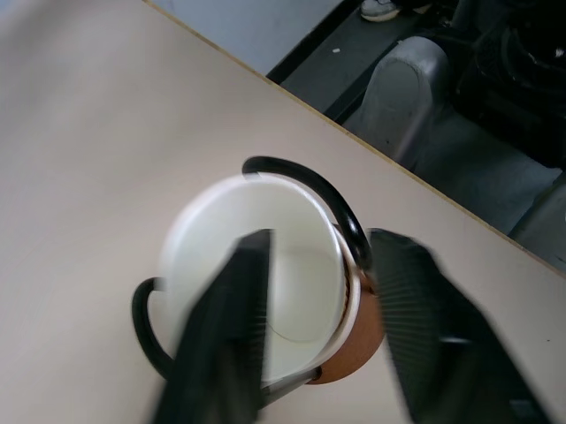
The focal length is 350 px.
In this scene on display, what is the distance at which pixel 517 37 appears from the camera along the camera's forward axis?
1.026ft

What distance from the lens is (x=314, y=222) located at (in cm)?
13.9

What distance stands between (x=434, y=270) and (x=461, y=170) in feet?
3.017

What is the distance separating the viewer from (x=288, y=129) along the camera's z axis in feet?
0.934

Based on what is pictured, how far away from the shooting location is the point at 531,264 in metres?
0.207

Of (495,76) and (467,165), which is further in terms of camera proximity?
(467,165)

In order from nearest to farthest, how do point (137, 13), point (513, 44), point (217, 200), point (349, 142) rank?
1. point (217, 200)
2. point (349, 142)
3. point (513, 44)
4. point (137, 13)

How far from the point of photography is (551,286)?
201 mm

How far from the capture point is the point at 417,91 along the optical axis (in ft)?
1.234

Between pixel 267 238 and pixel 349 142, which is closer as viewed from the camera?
pixel 267 238

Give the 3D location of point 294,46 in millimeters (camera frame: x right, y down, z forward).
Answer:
(33, -525, 1084)

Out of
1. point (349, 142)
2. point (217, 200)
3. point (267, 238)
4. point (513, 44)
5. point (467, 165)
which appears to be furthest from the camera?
point (467, 165)

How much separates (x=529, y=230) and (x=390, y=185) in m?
0.255

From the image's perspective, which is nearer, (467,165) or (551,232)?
(551,232)

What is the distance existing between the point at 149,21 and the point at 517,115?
1.329 feet

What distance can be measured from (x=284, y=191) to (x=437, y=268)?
0.079 meters

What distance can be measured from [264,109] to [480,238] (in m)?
0.192

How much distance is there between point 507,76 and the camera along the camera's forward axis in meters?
0.341

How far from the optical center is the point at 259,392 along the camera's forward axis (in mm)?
76

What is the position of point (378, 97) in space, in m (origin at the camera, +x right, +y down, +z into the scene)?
(0.113, -0.139, 0.415)

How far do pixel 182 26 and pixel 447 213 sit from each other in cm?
31.6

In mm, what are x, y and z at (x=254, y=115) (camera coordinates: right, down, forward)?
(-25, -85, 299)

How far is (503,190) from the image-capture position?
0.866 metres
